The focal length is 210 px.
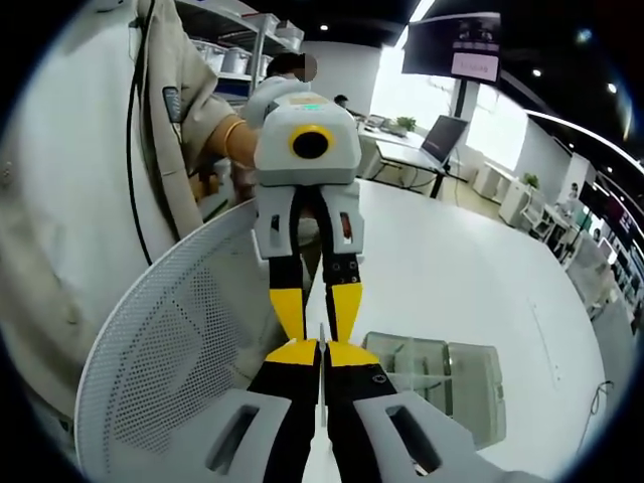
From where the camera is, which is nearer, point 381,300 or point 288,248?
point 288,248

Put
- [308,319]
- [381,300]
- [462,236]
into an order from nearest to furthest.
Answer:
[308,319] < [381,300] < [462,236]

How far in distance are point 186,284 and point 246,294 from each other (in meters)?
0.08

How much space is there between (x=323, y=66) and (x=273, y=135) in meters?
5.06

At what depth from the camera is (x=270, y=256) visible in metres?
0.14

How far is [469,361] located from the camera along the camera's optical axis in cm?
21.8

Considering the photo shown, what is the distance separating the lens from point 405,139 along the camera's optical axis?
2.31 m

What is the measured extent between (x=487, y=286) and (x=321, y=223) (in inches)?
18.13

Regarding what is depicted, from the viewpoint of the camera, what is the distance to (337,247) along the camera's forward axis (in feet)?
0.49

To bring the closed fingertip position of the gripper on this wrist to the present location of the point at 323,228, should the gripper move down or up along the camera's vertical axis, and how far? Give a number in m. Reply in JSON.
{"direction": "up", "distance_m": 0.075}

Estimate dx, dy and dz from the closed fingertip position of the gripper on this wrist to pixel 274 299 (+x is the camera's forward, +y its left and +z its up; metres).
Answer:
(0.003, 0.035, 0.028)

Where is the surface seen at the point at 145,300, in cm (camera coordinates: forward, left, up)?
(12.5, 14.5, -4.4)

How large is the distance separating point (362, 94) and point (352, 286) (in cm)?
486.1

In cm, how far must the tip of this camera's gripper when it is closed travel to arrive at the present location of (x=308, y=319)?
17.4

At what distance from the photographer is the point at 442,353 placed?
0.737 feet

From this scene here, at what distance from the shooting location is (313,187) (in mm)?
166

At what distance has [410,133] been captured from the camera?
9.630ft

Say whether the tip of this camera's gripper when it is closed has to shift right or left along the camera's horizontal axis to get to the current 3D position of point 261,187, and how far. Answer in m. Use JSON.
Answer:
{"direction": "left", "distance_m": 0.052}

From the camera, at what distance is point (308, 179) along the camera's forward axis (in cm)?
15.5

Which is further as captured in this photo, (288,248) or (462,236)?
(462,236)

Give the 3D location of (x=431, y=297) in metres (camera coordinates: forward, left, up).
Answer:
(0.348, -0.200, -0.094)

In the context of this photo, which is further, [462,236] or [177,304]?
[462,236]

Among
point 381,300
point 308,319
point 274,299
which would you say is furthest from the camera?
point 381,300

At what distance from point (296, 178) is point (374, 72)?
4905 millimetres

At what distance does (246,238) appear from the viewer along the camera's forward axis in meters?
0.24

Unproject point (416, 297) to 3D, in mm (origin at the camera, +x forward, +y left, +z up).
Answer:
(346, -166, -91)

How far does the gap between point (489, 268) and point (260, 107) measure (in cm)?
60.5
